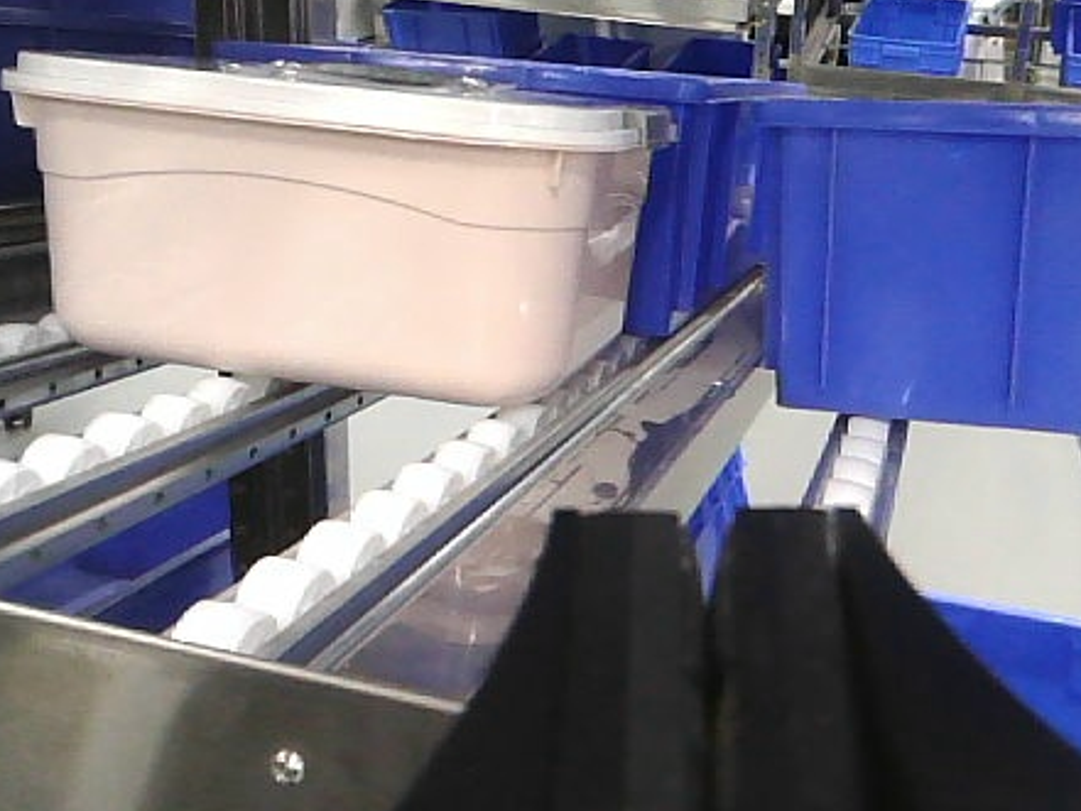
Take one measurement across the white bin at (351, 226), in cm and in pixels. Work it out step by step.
Actual span ≈ 29.0 cm
Opposite edges: (45, 184), (628, 264)
Span in pixels = √((628 − 45)² + (264 − 184)²) = 588 px
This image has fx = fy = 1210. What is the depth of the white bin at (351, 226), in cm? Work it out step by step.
Distance = focal length × actual span ÷ span in pixels = 1210 × 29.0 ÷ 588 = 59.7 cm
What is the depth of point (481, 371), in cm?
57.7
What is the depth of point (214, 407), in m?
0.590
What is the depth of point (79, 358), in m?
0.674
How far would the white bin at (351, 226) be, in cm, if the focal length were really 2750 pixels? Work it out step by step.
Distance = focal length × actual span ÷ span in pixels = 2750 × 29.0 ÷ 588 = 135.6 cm
